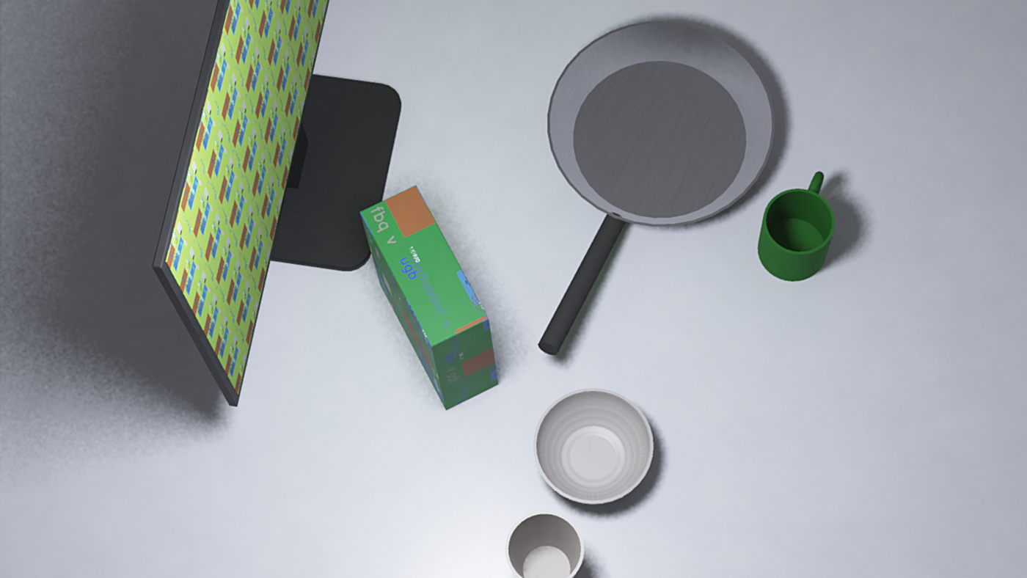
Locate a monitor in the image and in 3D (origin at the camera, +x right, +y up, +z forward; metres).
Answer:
[255,170], at (-0.244, 0.112, 1.935)

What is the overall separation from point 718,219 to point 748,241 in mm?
40

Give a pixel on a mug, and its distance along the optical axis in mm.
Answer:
(796, 232), 2155 mm

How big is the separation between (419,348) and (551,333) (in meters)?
0.132

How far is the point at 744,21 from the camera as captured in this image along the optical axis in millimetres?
2250

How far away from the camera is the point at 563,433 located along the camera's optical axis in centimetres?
208.1

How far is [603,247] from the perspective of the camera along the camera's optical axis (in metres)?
2.107

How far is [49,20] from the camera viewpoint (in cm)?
228.4

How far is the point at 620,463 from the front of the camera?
2.072 m

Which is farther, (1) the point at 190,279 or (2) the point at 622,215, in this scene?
(2) the point at 622,215

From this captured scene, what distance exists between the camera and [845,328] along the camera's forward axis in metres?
2.119

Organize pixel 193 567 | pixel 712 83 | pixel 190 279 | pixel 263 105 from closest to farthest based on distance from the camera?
1. pixel 190 279
2. pixel 263 105
3. pixel 193 567
4. pixel 712 83

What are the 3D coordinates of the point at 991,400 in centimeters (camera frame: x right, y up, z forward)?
(48.7, -11.3, 208.6)

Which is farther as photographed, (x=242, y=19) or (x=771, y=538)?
(x=771, y=538)

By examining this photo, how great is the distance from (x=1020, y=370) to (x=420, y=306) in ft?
2.073

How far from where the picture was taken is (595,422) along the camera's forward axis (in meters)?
2.086

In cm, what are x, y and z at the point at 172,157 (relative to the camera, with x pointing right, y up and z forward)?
(-37.0, 14.3, 221.8)

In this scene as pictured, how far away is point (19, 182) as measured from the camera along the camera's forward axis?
2215 mm

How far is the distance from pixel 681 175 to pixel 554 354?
26.3 cm
